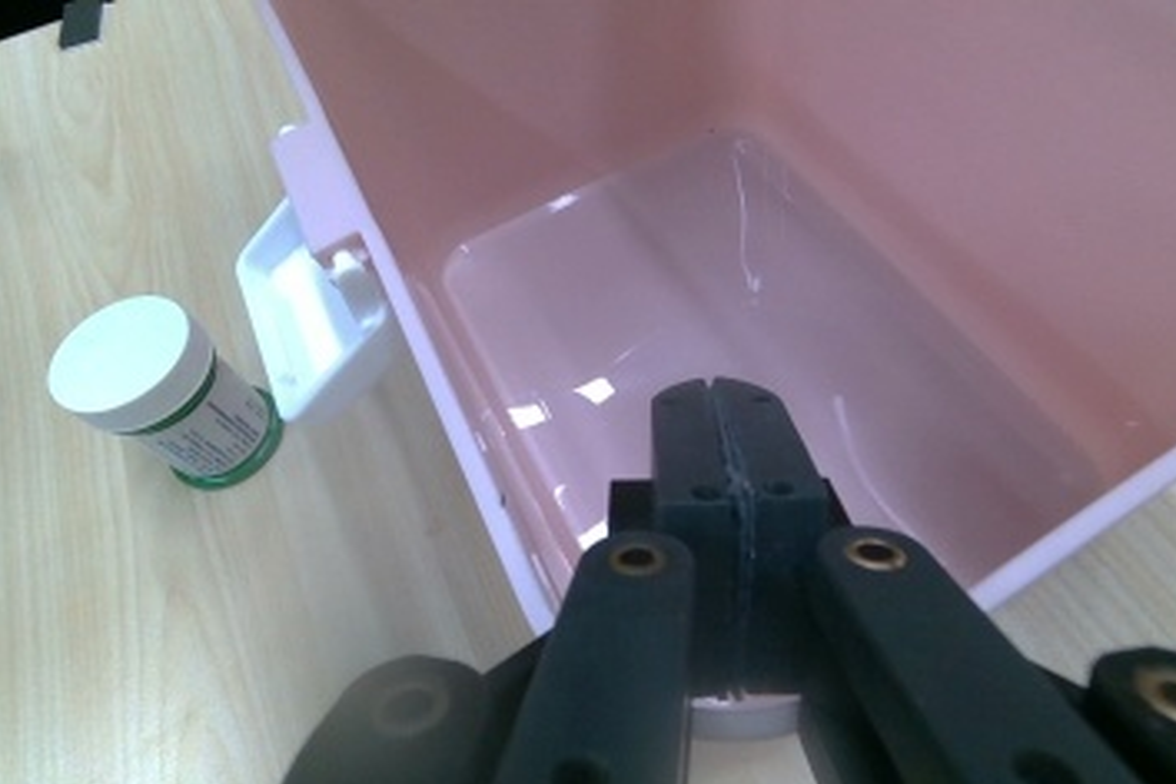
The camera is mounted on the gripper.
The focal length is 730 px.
What's the minimum gripper opening that fits around the small jar at <141, 377> (m)? Leave out the unit.
Answer: 0.034
Estimate the distance from the camera to the small jar at <141, 377>. (Unit: m) Leave out the unit.
Answer: 0.198
Not the pixel distance, the real one: how far is the pink box at <968, 217> from the small jar at <141, 377> (m)? Leave out the unit.
Answer: 0.246
Find the distance between the pink box at <968, 217> and the camera. (Unit: m) Leave out the unit.
Answer: 0.224
